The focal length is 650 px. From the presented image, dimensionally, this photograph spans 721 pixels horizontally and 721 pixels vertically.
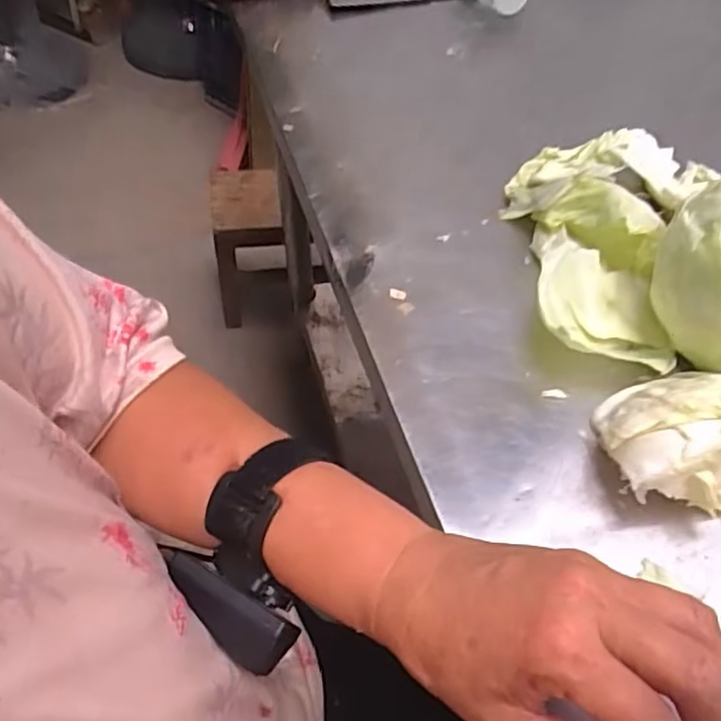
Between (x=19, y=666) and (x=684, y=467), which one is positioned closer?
(x=19, y=666)

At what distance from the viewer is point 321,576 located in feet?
0.89

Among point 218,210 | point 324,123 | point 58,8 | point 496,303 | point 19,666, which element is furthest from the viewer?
point 58,8

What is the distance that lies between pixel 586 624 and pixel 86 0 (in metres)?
2.75

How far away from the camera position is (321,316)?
4.028ft

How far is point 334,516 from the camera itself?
0.28 m

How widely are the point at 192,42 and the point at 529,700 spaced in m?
2.36

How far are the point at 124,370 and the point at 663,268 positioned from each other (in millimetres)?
292

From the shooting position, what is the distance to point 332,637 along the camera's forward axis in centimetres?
50.2

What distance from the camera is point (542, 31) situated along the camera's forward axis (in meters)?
0.67

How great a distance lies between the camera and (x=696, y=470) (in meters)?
0.30

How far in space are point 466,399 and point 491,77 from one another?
38.0 cm

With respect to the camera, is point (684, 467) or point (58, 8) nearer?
point (684, 467)

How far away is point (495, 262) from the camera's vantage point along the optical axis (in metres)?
0.45

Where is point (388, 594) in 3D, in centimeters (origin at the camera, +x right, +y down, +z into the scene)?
(1.1, 9.8, 26.1)

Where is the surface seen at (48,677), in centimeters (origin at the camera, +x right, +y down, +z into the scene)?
(-9.7, 9.8, 18.7)

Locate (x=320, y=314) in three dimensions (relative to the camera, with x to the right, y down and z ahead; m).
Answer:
(-0.076, -0.078, 1.231)

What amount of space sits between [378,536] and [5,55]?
2239mm

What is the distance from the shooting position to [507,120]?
0.58 metres

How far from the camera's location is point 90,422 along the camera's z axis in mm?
302

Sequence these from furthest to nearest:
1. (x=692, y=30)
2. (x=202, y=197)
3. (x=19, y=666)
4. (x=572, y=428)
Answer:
1. (x=202, y=197)
2. (x=692, y=30)
3. (x=572, y=428)
4. (x=19, y=666)

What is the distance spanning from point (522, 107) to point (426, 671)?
1.643ft

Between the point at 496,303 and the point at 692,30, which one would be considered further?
the point at 692,30
